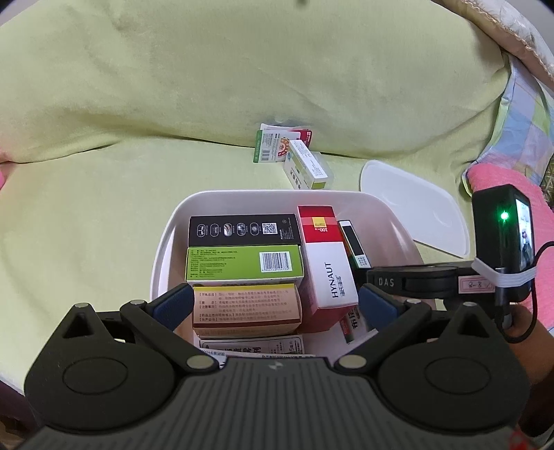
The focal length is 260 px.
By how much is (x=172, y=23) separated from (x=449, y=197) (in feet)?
2.444

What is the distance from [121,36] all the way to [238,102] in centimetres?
30.5

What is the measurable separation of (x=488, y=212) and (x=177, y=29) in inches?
20.76

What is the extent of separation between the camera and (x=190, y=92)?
455 mm

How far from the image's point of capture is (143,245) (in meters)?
0.380

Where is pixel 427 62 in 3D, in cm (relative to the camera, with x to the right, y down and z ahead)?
(31.3, -34.4, 39.6)

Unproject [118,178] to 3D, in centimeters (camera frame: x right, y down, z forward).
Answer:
(-33.9, -10.1, 46.9)

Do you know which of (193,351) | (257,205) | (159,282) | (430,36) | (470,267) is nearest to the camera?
(193,351)

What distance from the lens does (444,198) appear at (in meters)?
0.560

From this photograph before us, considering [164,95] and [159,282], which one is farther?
[164,95]

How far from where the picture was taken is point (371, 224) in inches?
13.89

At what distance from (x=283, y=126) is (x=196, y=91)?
19.3 cm

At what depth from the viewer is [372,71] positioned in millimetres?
422

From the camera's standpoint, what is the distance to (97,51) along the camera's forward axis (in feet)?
1.145

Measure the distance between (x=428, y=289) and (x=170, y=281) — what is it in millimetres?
227

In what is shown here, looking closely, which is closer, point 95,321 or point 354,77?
point 95,321

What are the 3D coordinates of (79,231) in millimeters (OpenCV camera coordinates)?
(-365, 11, 373)

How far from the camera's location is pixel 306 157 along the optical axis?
0.443 metres

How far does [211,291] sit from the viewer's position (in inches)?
9.58

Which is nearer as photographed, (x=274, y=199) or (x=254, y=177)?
(x=274, y=199)

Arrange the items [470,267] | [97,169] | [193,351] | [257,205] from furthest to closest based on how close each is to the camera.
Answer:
[97,169] > [257,205] > [470,267] > [193,351]

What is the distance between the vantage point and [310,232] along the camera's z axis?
0.951 ft

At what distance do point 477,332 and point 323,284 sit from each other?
7.45 inches
